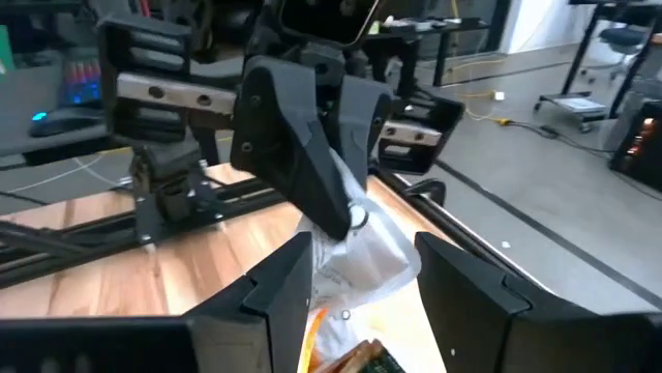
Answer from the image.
Operator: Compute the depth of the spot at pixel (263, 103) in camera coordinates. Tell me briefly.
Robot: Close to 14.0 centimeters.
Operator: Which of the spot at pixel (379, 194) and the spot at pixel (552, 173) is at the front, depth-wise? Tell me briefly.
Robot: Should be the spot at pixel (379, 194).
Operator: camera to the spot at pixel (265, 66) distance pls
Tell me briefly.
Robot: 13.7 centimeters, roughly.
